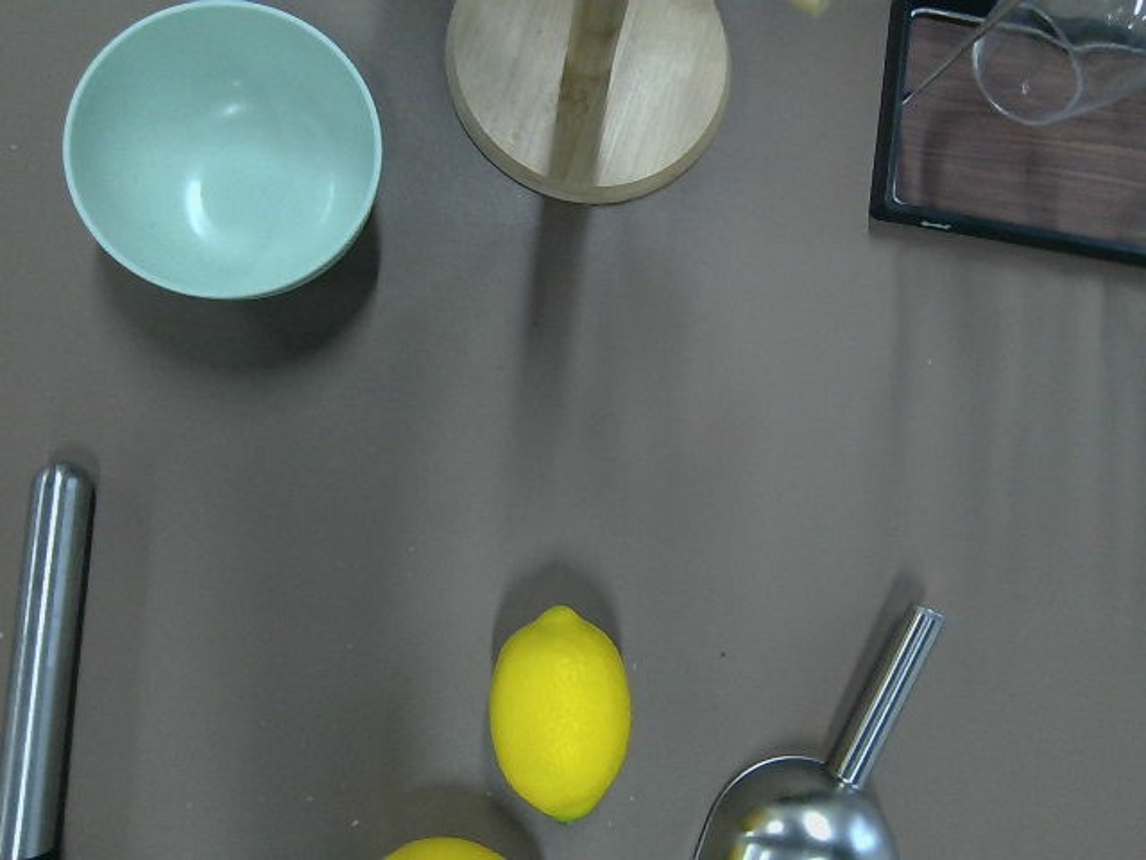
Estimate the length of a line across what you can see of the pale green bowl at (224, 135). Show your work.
Physical size ≈ 13.3 cm
Edge pixels: (63, 149), (380, 149)
Size in pixels = 380 - 63 = 317 px
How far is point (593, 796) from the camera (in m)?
0.359
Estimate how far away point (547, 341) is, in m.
0.425
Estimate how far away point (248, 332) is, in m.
0.410
